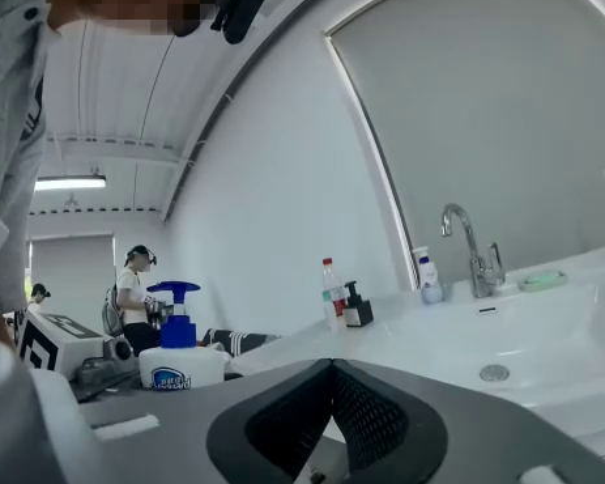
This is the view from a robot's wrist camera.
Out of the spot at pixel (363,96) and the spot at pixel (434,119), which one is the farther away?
The spot at pixel (363,96).
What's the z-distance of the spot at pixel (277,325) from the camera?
44.4 inches.
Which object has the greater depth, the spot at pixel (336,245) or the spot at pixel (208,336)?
The spot at pixel (208,336).
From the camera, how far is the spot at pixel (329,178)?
32.9 inches.
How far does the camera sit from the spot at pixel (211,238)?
72.2 inches.
